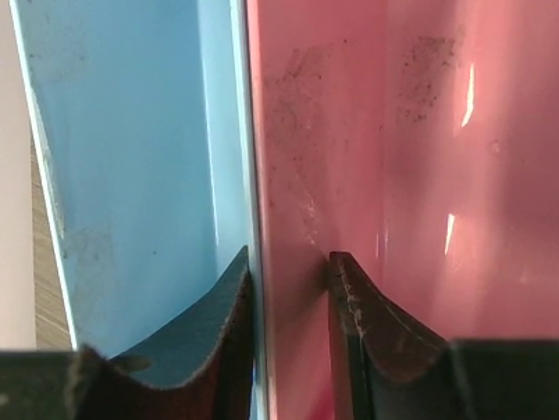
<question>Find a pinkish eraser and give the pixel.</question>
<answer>Pinkish eraser not visible.</answer>
<question>What's the depth of the spot at (11, 136) in this frame in cm? Roughly is fine.</question>
<answer>28 cm.</answer>
<question>Find the pink bin and give the pixel.</question>
<answer>(490, 67)</answer>
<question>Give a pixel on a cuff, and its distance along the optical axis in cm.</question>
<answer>Can't see any cuff.</answer>
